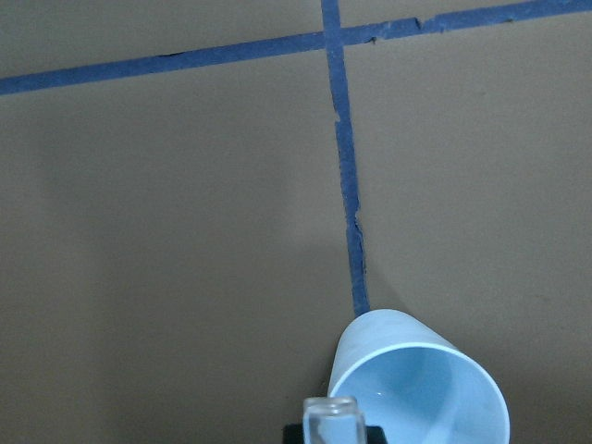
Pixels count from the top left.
Q: Depth of the spot at <359, 307> from the viewer? (Unit: centimeters)
A: about 25.8 cm
Q: Can you tell how far the spot at <544, 360> is from the camera? (Unit: centimeters)
A: about 25.4 cm
Q: Give an estimate of the distance between the spot at <295, 377> and the spot at <544, 360>. (Unit: centimeters)
A: about 14.9 cm
Q: Depth estimate for the spot at <295, 377>, please. (Unit: centimeters)
A: about 26.4 cm
Q: Taking depth into account, what's the distance between the spot at <359, 307> and the spot at <93, 327>? (Unit: centimeters)
A: about 16.6 cm
Q: Report the depth value at the spot at <130, 430>. (Unit: centimeters)
A: about 27.4 cm
Q: How far would I have to move to get from the spot at <568, 115> to the spot at <136, 307> in a straight line? (Unit: centimeters)
A: about 27.9 cm
Q: Estimate depth: the spot at <93, 327>. (Unit: centimeters)
A: about 26.9 cm
